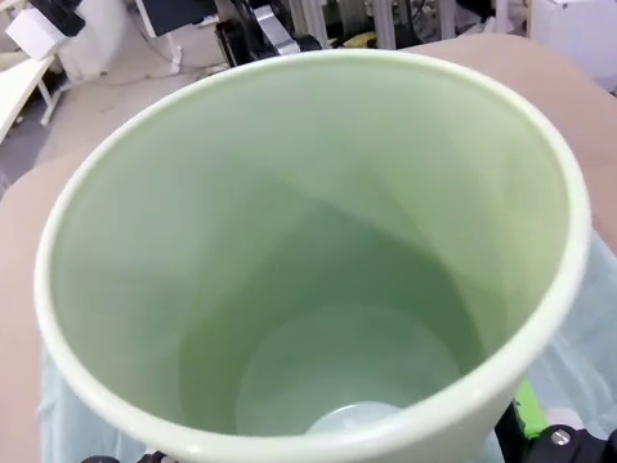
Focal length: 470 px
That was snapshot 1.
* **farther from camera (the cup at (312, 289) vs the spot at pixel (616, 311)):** The spot at pixel (616, 311).
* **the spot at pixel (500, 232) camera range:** 0.100 metres.
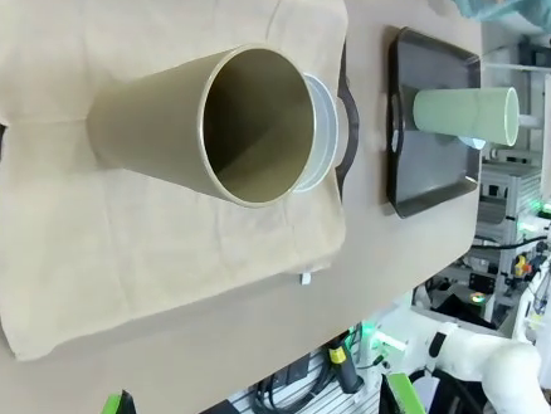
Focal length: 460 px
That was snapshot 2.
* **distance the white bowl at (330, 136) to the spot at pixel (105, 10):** 0.253 metres.
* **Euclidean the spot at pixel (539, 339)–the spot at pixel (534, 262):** 0.439 metres.
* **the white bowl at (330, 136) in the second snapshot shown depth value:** 0.466 metres.
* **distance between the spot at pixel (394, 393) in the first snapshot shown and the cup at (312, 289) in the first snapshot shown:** 0.057 metres.
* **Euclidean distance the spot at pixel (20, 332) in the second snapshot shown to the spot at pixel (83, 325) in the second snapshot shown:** 0.053 metres.
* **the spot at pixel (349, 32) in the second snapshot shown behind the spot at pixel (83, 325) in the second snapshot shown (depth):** 0.235 metres.
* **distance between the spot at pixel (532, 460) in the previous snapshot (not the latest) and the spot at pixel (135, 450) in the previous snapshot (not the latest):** 0.192 metres.
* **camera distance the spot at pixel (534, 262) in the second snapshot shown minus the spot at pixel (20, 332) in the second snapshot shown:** 2.052 metres.
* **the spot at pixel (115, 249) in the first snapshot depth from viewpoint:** 0.093 metres.
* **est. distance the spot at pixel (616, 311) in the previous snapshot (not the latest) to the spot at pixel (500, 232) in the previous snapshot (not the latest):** 0.147 metres.
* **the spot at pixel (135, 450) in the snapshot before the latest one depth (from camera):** 0.206 metres.
